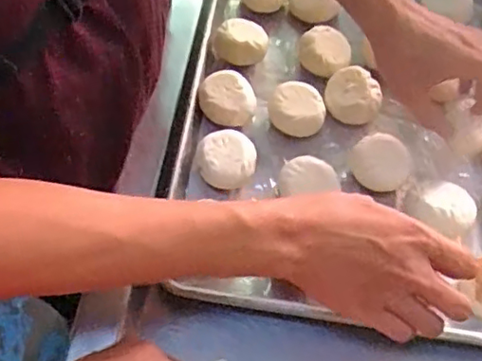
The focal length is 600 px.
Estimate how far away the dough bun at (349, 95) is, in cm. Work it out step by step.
Endpoints: (354, 65), (353, 126)
True size ~ 5.9 cm
Size in pixels = sqrt((354 - 353)**2 + (126 - 65)**2) = 61 px
Distance = focal length * true size / size in pixels = 600 * 5.9 / 61 = 58.0 cm
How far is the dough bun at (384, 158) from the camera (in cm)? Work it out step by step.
Endpoints: (349, 162), (412, 162)
True size ~ 5.8 cm
Size in pixels = 412 - 349 = 63 px
Distance = focal length * true size / size in pixels = 600 * 5.8 / 63 = 55.2 cm
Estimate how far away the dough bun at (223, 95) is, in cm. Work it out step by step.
Endpoints: (197, 98), (256, 98)
True size ~ 5.5 cm
Size in pixels = 256 - 197 = 59 px
Distance = focal length * true size / size in pixels = 600 * 5.5 / 59 = 55.9 cm
